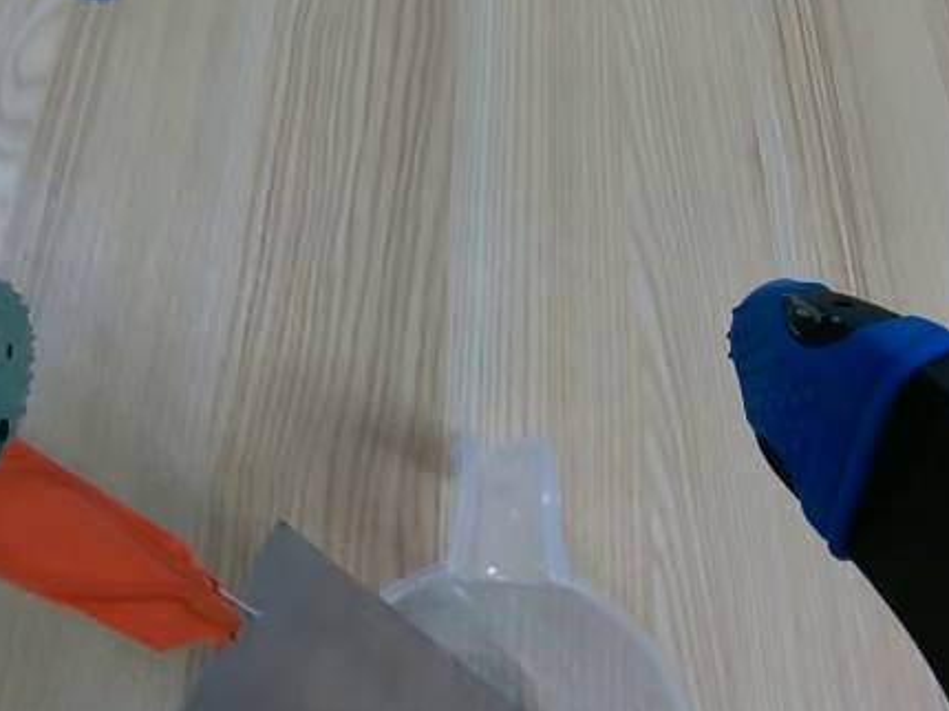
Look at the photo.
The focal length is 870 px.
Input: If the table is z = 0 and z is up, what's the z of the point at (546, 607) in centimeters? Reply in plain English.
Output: It's 8.0cm up.
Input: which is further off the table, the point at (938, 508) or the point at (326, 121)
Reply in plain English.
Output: It's the point at (938, 508).
